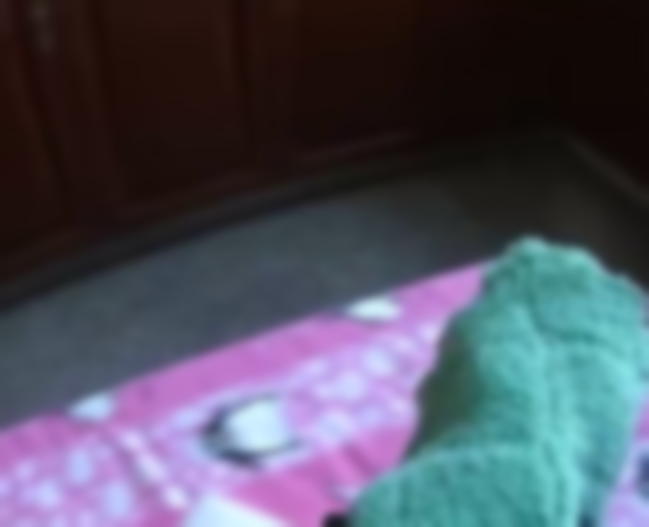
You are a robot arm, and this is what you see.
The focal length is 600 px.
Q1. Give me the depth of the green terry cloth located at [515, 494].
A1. Around 0.096 meters.

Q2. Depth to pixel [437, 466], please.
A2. 0.104 meters from the camera.

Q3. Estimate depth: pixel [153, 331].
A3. Depth: 1.148 meters.

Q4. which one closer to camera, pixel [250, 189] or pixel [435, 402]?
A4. I'd say pixel [435, 402].

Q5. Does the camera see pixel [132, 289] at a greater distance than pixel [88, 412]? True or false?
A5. True

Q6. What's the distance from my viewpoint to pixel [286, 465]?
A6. I'd say 0.306 meters.

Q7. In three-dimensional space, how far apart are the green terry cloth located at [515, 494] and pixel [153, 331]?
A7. Looks like 1.119 meters.

